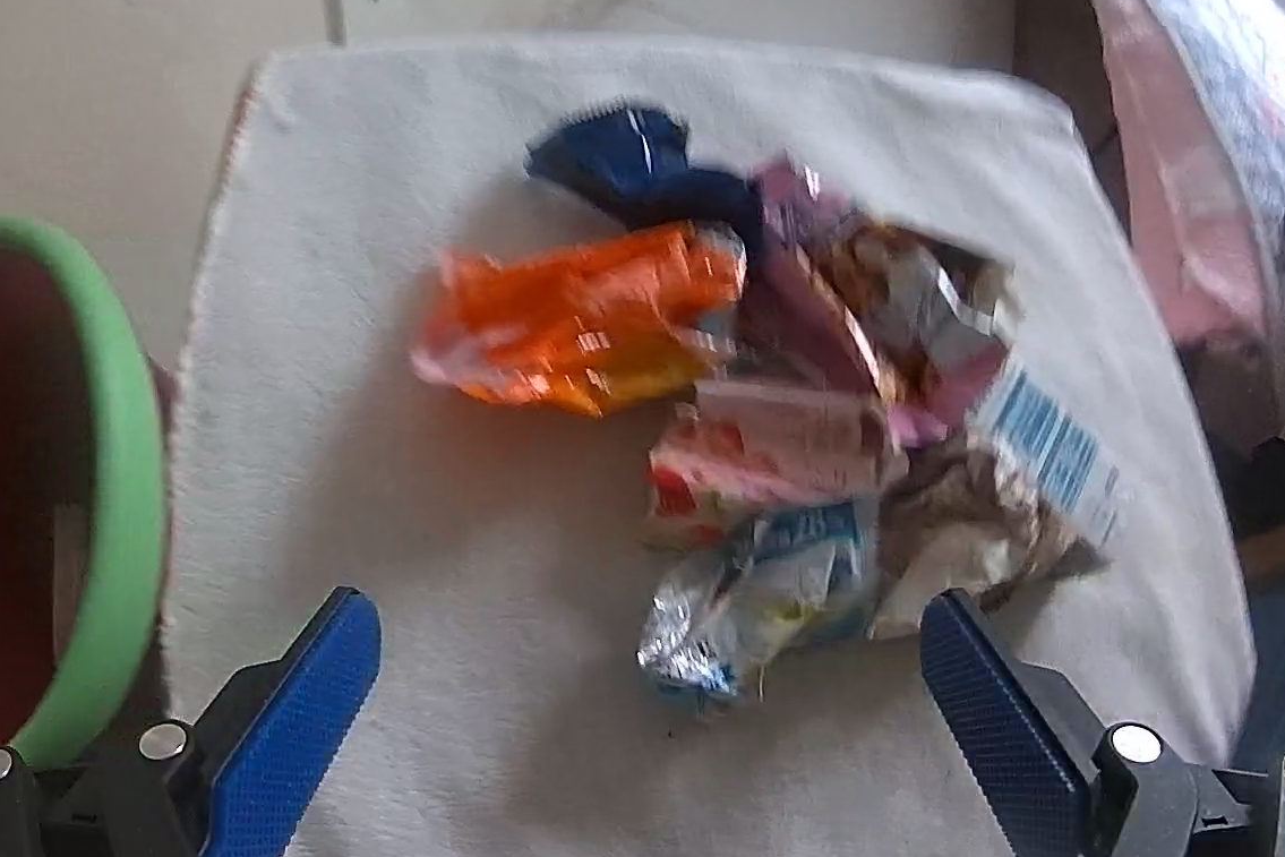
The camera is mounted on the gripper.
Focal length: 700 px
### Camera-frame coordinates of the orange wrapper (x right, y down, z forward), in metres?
(-0.020, -0.026, 0.225)

